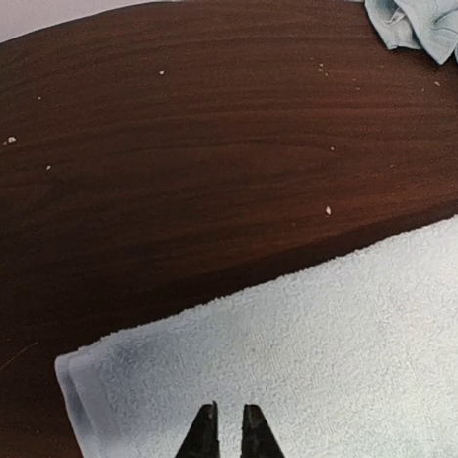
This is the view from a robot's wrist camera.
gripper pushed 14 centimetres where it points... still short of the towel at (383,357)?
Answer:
no
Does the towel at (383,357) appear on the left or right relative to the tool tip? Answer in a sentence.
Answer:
Relative to the gripper, the towel at (383,357) is on the right.
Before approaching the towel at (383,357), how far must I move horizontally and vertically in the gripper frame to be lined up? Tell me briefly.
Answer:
You'd move 8.7 centimetres right and 3.9 centimetres down.
